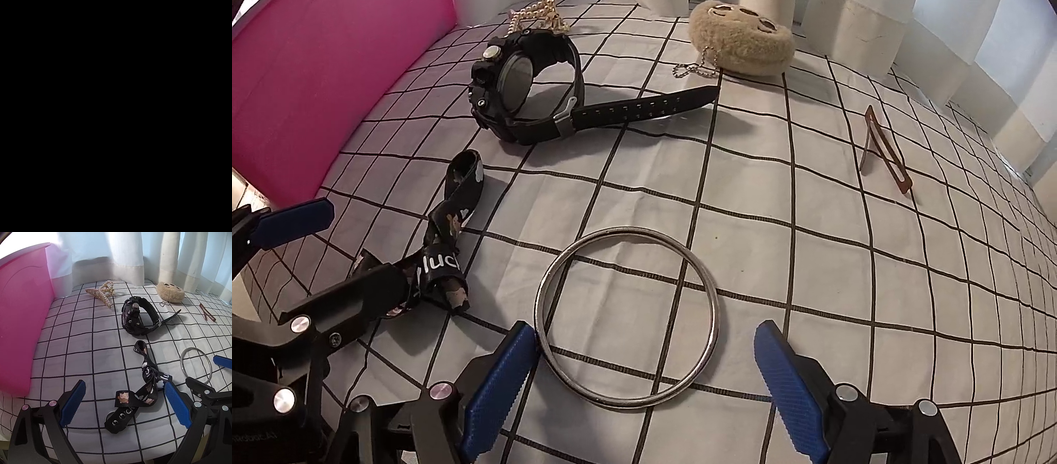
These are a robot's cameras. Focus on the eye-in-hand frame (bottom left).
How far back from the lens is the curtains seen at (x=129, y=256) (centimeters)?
Around 20.8 centimeters.
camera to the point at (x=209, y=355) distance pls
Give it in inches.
6.1 inches from the camera.
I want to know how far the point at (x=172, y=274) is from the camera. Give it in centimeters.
Depth: 22.9 centimeters.
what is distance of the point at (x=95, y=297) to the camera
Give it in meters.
About 0.259 meters from the camera.
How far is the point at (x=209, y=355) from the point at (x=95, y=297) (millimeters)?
About 293 millimeters, straight-line.
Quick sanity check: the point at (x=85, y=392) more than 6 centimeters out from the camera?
yep
